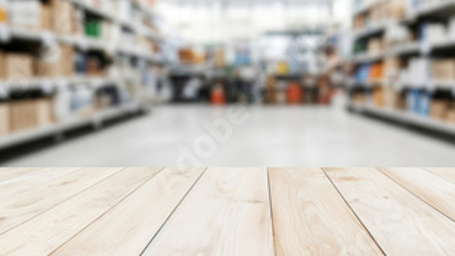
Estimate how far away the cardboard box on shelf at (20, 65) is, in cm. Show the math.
Edges: (5, 65), (33, 65)
Physical span ~ 21.2 cm
Apparent span = 33 - 5 = 28 px
Focal length ~ 430 px
Depth = focal length * physical span / apparent span = 430 * 21.2 / 28 = 325.6 cm
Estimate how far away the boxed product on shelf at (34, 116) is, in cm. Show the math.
Edges: (9, 116), (53, 110)
Physical span ~ 34.9 cm
Apparent span = sqrt((53 - 9)**2 + (116 - 110)**2) = 44 px
Depth = focal length * physical span / apparent span = 430 * 34.9 / 44 = 341.1 cm
